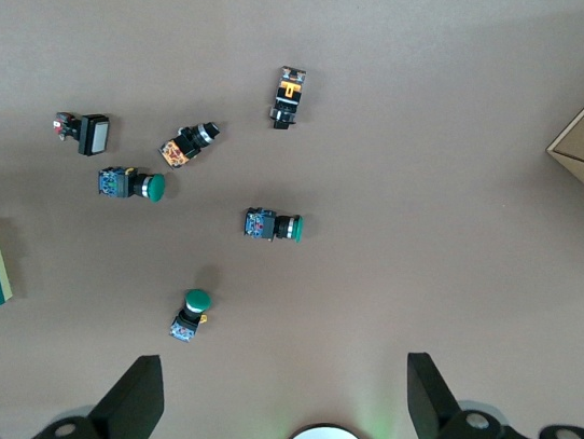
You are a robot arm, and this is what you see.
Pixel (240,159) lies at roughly 570 mm from the camera.
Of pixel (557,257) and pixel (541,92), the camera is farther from pixel (557,257).
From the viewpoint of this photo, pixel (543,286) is 625 mm away.
